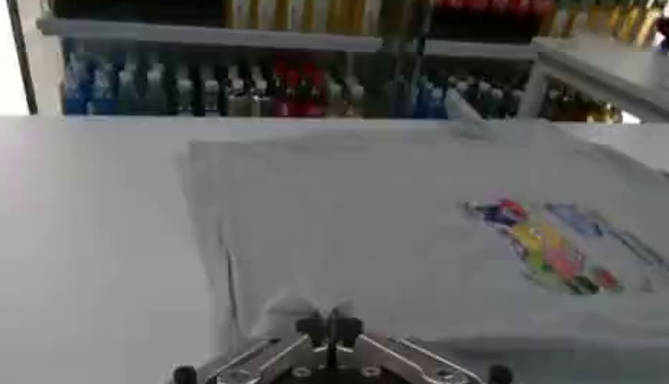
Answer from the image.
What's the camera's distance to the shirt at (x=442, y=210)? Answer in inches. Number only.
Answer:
18.5
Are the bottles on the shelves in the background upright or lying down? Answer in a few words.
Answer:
They are upright
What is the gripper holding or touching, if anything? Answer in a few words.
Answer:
White or light grey fabric
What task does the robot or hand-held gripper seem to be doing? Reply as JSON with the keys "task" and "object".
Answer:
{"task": "folding or spreading out cloth", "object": "light-coloured printed fabric, probably a shirt"}
